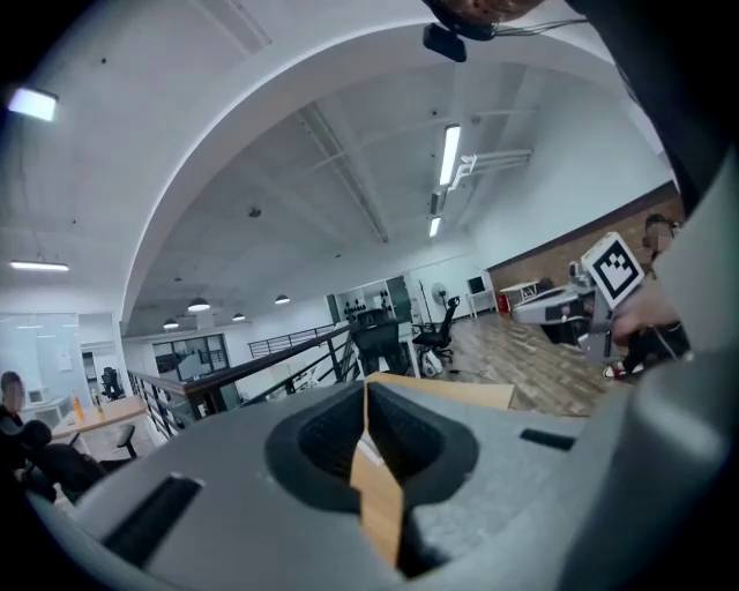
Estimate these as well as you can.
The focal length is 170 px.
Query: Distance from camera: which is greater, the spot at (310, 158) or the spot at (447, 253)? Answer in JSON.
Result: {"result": "spot at (447, 253)"}
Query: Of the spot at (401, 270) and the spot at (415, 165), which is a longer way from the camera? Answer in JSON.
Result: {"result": "spot at (401, 270)"}
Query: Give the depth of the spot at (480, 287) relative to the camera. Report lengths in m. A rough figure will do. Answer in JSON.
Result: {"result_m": 4.9}
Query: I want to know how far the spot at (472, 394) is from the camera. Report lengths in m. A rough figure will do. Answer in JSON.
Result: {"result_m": 0.5}
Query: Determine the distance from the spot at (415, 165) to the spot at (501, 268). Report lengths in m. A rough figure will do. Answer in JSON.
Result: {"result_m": 3.6}
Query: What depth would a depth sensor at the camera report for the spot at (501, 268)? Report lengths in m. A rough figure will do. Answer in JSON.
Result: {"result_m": 4.2}
